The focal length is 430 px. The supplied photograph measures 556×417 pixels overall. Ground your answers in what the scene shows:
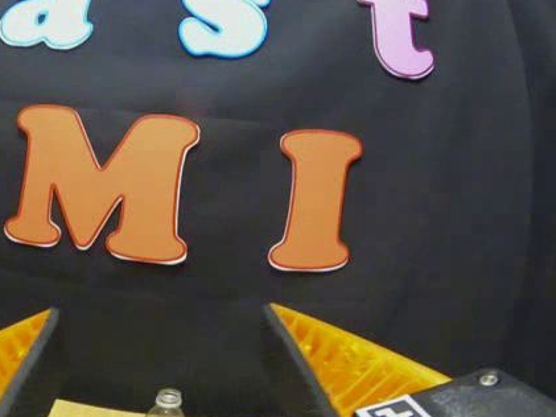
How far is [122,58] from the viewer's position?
0.732 m

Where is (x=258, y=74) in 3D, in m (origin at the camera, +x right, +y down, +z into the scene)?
(-0.031, -0.289, 0.781)

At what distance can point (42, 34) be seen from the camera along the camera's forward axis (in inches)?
27.22

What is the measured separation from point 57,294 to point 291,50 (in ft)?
2.342

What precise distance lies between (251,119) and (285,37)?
8.44 inches

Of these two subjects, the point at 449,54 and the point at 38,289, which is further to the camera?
the point at 449,54

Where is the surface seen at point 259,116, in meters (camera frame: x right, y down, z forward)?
(-0.032, -0.193, 0.780)

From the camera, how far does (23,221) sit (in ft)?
2.297

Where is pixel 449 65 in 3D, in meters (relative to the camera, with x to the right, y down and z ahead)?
(0.408, -0.333, 0.860)

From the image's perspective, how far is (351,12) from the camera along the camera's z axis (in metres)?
0.822

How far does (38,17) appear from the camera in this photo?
0.689m

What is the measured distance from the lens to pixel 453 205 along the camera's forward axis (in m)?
0.853

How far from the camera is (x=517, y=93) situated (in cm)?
88.4

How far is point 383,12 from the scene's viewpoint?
0.836m

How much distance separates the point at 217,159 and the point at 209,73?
19.1 cm

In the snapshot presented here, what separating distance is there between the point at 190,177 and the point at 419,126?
1.572 ft

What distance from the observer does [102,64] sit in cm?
72.3

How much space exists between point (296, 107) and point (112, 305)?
551 millimetres

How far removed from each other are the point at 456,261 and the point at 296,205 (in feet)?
1.275

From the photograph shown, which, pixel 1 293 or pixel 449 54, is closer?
pixel 1 293
